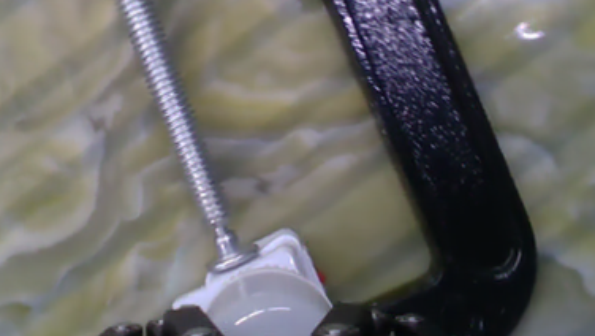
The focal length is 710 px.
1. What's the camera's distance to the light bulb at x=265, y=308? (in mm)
about 214 millimeters
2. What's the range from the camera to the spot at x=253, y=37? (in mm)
about 325 millimeters
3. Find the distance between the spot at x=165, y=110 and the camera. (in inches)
about 12.0 inches
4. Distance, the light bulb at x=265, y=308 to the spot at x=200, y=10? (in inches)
about 6.4 inches
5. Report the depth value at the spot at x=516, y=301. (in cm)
about 32.0 centimeters
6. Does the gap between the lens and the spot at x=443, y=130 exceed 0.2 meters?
yes
